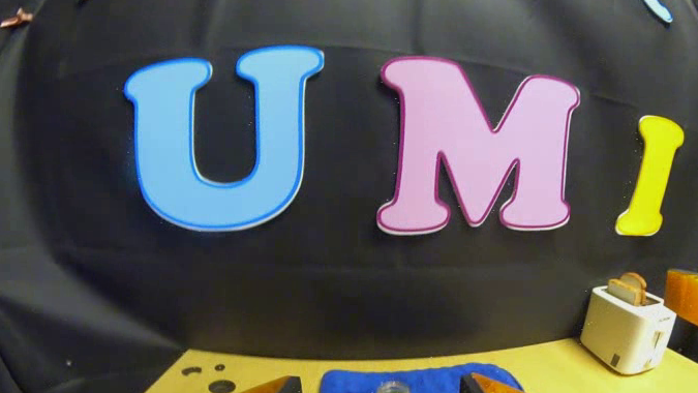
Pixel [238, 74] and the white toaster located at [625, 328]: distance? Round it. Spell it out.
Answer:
eighty-five centimetres
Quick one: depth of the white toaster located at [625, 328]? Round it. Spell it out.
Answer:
forty-two centimetres
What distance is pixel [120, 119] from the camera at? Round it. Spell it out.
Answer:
forty-six centimetres
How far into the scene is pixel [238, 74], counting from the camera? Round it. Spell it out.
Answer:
forty-five centimetres
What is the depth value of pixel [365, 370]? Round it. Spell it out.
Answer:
fifty-five centimetres
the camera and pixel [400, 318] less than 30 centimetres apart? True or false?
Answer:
false
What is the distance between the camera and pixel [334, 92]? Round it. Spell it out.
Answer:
forty-six centimetres
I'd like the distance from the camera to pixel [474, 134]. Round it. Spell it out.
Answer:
forty-seven centimetres
